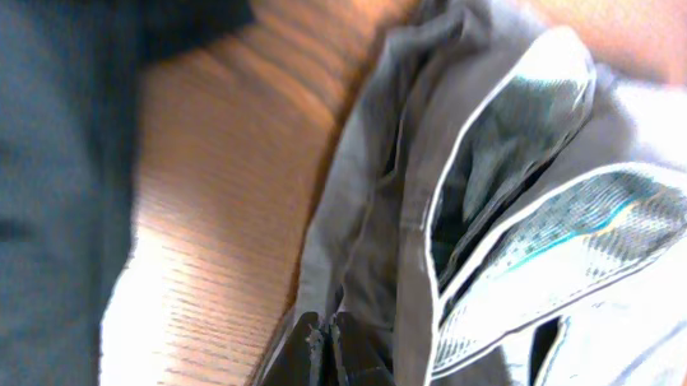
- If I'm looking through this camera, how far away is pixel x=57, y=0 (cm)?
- Around 13.1 centimetres
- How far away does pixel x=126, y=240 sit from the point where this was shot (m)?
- Around 0.164 metres
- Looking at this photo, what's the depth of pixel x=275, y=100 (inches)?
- Around 7.5 inches
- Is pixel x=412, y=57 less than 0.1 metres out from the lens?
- No
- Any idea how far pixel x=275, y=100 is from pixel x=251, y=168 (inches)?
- Around 1.3 inches
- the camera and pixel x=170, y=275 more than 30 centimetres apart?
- No
